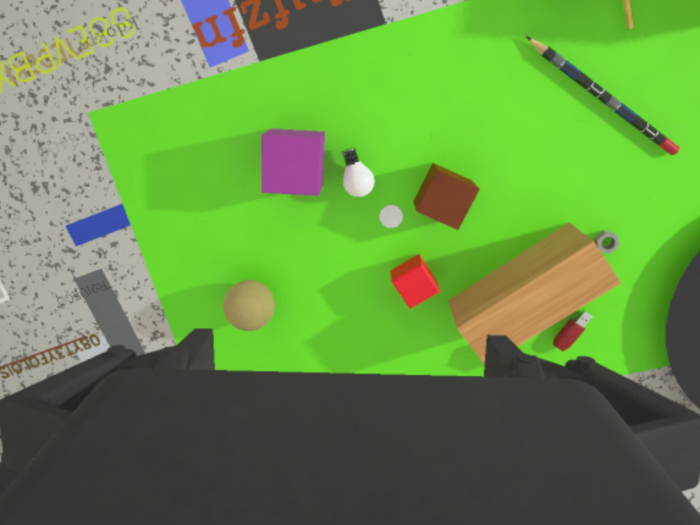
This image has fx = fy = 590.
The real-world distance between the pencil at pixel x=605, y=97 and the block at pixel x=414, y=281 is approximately 20.0 centimeters.
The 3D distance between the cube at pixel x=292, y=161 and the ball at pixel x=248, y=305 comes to 12.3 centimeters.
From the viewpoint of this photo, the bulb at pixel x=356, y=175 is 45.8 centimeters away.
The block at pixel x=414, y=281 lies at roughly 47.8 centimeters from the camera.
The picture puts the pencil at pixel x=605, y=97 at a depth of 44.8 centimeters.
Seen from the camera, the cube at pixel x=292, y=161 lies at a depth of 43.6 centimeters.
